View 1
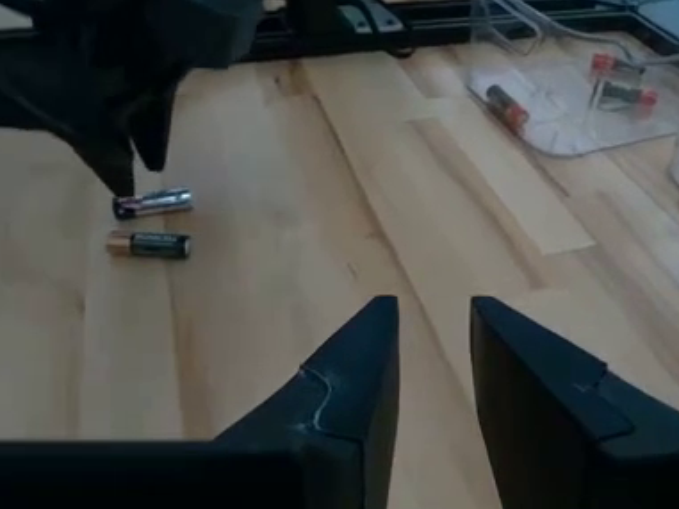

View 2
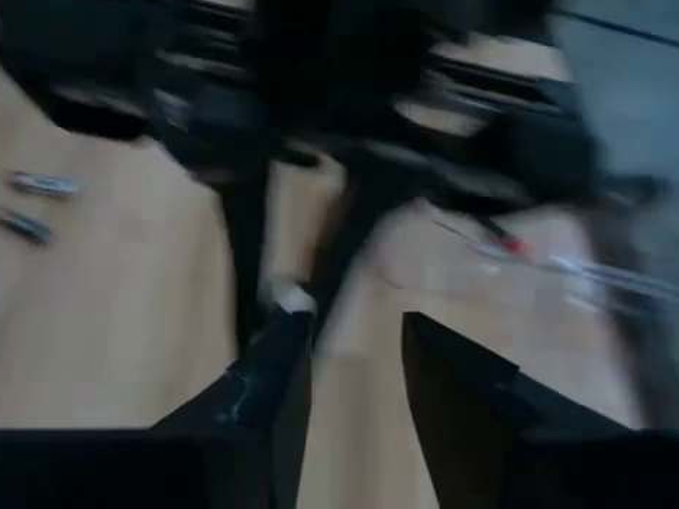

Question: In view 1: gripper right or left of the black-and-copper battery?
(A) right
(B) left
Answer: A

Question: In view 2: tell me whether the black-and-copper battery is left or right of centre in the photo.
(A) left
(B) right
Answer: A

